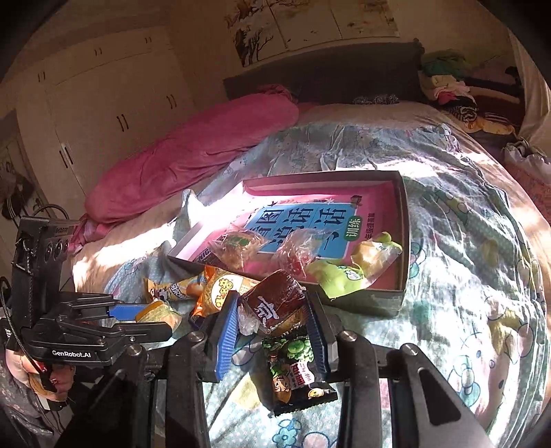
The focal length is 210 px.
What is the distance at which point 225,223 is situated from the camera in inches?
14.35

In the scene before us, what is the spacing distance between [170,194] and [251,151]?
0.311 m

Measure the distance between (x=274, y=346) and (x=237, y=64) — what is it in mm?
2782

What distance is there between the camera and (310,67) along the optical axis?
1.489 meters

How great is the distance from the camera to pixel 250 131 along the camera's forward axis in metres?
0.814

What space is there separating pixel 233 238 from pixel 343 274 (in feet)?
0.471

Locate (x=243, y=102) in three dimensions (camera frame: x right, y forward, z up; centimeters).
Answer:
(-13.8, 82.4, 64.3)

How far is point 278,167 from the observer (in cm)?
50.0

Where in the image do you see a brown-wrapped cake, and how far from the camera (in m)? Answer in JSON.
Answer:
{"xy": [275, 303], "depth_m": 0.113}

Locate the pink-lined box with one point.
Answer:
(405, 241)

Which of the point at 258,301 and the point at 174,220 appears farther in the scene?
the point at 174,220

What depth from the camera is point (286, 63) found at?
5.166 ft

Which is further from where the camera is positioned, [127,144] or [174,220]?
[127,144]

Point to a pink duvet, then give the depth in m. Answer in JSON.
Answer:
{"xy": [192, 152], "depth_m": 0.678}

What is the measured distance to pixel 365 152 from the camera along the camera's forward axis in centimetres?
47.0

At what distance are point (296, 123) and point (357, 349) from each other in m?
1.208

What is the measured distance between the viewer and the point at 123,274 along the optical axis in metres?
0.338

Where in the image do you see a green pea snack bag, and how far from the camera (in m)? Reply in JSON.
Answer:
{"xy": [295, 368], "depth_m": 0.137}

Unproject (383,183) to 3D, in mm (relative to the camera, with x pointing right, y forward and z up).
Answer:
(173, 291, 90)

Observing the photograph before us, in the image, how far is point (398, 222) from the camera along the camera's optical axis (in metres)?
0.228

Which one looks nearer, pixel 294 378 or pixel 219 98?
pixel 294 378
